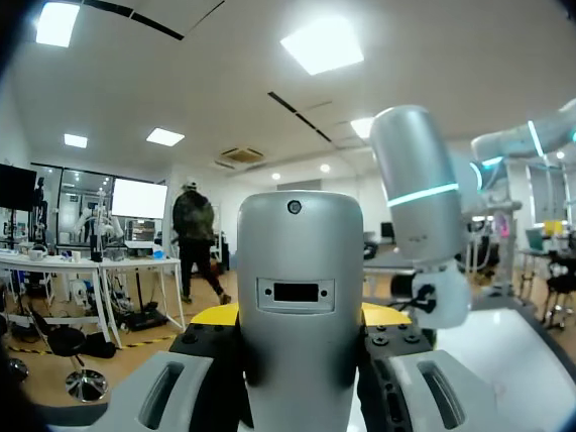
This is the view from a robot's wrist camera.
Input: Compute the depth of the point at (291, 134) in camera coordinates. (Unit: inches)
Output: Approximately 136.4 inches.
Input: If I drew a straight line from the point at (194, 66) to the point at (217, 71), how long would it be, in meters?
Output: Approximately 0.272 meters.
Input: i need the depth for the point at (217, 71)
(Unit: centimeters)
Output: Approximately 182.3 centimeters.
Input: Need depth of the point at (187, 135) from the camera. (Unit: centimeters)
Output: Approximately 324.7 centimeters.
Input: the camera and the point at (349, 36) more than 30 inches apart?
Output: Yes.
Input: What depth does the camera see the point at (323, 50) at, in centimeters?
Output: Approximately 147.0 centimeters.
